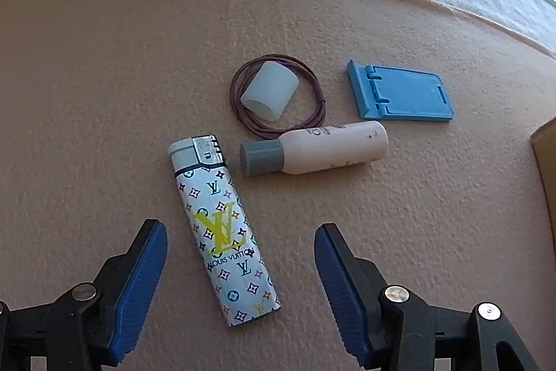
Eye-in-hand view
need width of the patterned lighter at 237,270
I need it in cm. My estimate is 2.2 centimeters.
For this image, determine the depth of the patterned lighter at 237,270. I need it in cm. That's 12.2 centimeters.
